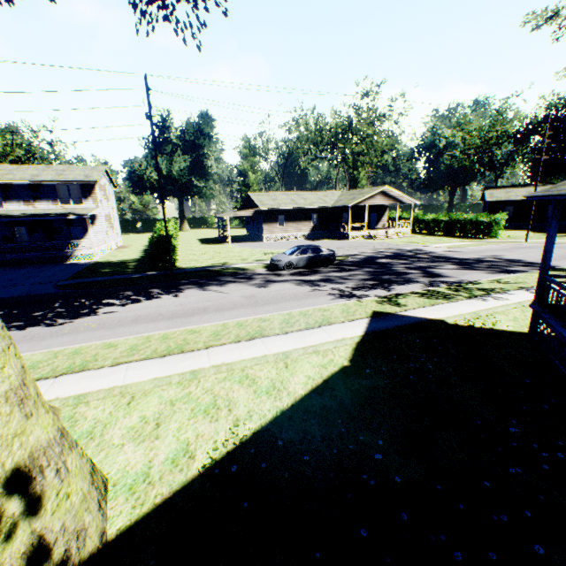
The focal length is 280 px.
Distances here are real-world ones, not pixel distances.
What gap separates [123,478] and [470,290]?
609 inches

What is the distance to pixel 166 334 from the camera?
33.5 feet

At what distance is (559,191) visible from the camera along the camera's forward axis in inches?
280

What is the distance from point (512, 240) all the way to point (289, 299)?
3107cm

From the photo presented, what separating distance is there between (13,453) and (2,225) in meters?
38.1

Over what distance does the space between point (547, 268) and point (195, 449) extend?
1108cm

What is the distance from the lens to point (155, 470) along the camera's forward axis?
16.2ft

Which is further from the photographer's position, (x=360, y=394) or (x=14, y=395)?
(x=360, y=394)

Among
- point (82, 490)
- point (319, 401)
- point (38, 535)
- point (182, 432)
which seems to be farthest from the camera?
point (319, 401)

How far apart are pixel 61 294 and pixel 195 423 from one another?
15.0 meters

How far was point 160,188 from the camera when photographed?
58.7ft

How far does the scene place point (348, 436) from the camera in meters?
5.54

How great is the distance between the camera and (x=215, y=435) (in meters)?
5.68

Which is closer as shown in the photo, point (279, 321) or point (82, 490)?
point (82, 490)

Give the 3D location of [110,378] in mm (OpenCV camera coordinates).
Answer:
(-4663, 2564, 7633)

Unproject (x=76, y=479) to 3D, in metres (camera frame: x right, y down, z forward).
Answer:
(-2.57, 2.45, 3.52)

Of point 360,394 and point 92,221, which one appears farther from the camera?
point 92,221

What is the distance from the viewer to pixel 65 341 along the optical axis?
10.2m

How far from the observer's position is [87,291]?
55.0ft

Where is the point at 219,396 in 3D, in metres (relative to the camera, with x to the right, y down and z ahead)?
(-1.53, 2.76, 6.86)

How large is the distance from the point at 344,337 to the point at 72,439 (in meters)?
7.53

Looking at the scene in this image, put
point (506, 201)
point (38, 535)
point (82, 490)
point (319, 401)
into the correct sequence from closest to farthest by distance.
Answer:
1. point (38, 535)
2. point (82, 490)
3. point (319, 401)
4. point (506, 201)

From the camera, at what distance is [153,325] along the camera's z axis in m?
11.4
